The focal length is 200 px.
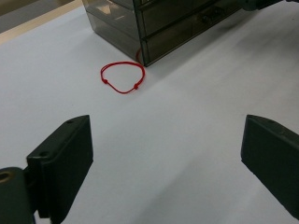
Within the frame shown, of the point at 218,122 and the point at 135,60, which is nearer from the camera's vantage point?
the point at 218,122

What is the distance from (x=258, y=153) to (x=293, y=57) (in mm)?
201

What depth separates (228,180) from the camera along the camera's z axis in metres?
0.153

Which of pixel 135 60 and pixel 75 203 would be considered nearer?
pixel 75 203

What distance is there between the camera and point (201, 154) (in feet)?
0.554

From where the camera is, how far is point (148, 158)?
0.172 m

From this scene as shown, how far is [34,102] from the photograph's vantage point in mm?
234

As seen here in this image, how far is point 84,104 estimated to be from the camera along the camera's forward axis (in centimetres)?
22.2

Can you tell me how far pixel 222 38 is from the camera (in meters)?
0.268

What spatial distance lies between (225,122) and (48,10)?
1.654m

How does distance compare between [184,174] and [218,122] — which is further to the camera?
[218,122]

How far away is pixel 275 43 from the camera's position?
249 mm

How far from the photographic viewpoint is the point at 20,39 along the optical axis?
0.336m

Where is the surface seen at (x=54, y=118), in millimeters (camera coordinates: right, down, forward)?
(-100, 6, 215)

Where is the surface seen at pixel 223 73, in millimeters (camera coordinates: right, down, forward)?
(83, -43, 227)

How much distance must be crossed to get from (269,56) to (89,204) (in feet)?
0.805

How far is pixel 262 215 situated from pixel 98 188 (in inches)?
4.73
